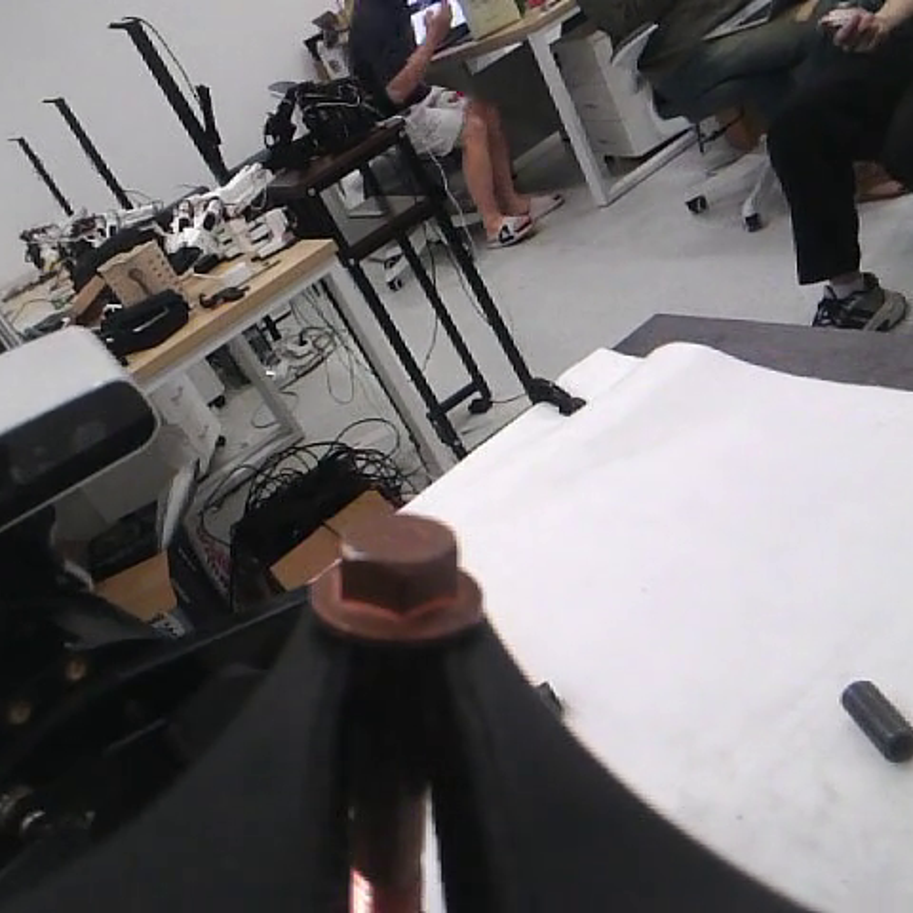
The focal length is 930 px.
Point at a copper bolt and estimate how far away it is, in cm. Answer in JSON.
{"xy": [398, 584], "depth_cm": 10.6}
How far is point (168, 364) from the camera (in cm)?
174.5
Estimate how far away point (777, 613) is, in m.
0.50
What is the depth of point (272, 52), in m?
3.92
